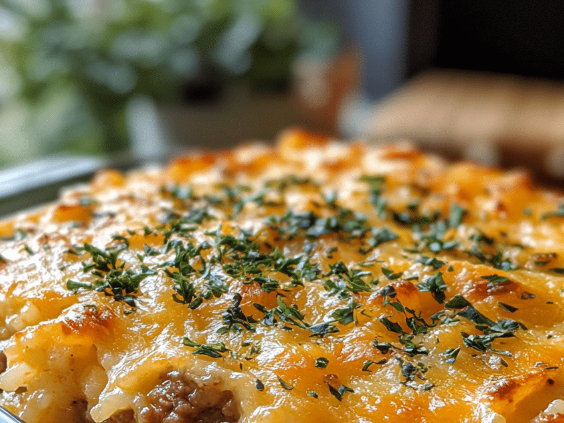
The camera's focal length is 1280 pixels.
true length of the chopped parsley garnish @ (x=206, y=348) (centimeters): 1.1
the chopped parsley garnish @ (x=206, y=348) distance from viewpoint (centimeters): 31.5
